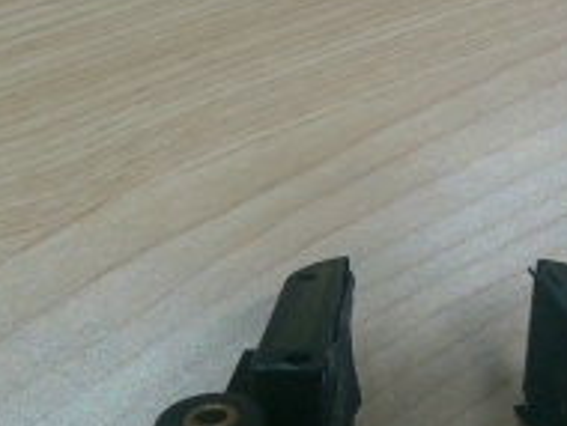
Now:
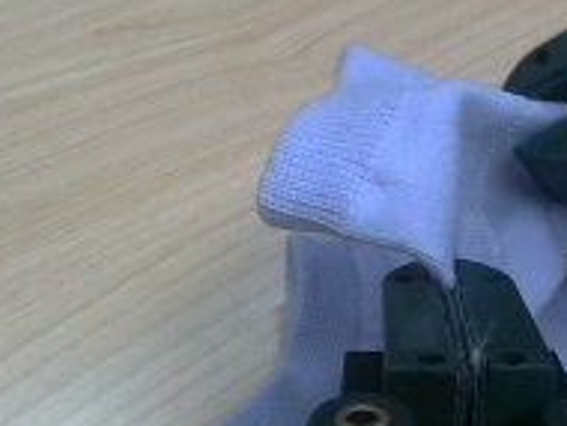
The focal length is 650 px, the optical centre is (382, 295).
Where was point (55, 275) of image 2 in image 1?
[412, 54]
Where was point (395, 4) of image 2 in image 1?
out of view
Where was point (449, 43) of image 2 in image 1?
out of view
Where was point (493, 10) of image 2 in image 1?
out of view
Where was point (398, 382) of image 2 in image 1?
on the gripper
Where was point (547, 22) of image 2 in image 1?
out of view
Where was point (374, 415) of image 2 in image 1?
on the gripper
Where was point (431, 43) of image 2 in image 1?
out of view
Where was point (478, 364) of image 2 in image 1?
on the gripper
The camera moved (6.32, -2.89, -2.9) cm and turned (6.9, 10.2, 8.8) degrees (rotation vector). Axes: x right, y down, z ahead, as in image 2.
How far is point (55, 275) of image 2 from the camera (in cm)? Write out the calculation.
Same point in image 1: (412, 54)
Lens distortion: small
Without the rotation = (412, 54) rotated by (-6.9, -10.2, -8.8) degrees = (266, 144)
Parallax in x = 266 − 55 = 211 px
Pixels from centre = 266 − 382 = -116 px
Depth = (focal length × move right − pixels from centre × move ahead) ÷ parallax = (650 × 6.32 − (-116) × (-2.9)) ÷ 211 = (4108 − 336.4) ÷ 211 = 3771.6 ÷ 211 = 17.9 cm
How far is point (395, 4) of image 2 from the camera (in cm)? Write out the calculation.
Same point in image 1: out of view, so can't triangulate
Estimated depth ≈ 26.1 cm
